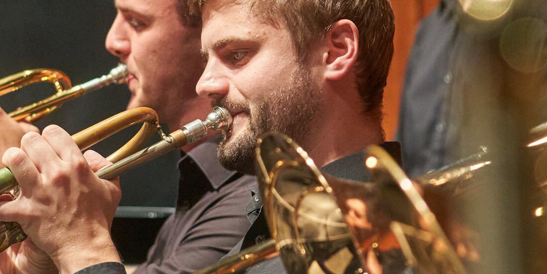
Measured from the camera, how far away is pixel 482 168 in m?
0.68

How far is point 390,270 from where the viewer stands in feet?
7.20

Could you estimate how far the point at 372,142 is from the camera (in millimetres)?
3609

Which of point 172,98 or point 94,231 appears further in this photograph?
point 172,98

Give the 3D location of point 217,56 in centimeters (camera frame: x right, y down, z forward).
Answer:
(-9, -13, 355)

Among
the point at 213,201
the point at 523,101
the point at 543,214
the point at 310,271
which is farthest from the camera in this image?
the point at 213,201

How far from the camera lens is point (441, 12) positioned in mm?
6820

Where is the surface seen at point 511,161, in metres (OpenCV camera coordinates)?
(0.07, 0.01, 0.66)

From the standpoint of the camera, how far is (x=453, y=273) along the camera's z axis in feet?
5.64

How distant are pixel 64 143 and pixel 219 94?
0.37 metres

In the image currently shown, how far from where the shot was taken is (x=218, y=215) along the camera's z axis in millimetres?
3986

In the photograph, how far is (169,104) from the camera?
14.7ft

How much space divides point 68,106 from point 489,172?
478cm

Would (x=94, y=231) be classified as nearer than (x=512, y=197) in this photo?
No

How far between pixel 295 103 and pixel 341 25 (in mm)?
156

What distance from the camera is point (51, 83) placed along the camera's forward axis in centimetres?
539

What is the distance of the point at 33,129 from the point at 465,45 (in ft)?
9.50

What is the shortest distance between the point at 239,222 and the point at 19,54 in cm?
196

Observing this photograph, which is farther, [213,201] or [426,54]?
[426,54]

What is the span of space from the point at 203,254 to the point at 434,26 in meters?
3.11

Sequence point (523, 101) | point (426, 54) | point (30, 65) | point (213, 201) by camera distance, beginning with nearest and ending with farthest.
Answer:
point (523, 101) < point (213, 201) < point (30, 65) < point (426, 54)

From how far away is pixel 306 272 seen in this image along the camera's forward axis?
2.30m

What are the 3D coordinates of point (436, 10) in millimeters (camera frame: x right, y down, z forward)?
(522, -406, 6882)
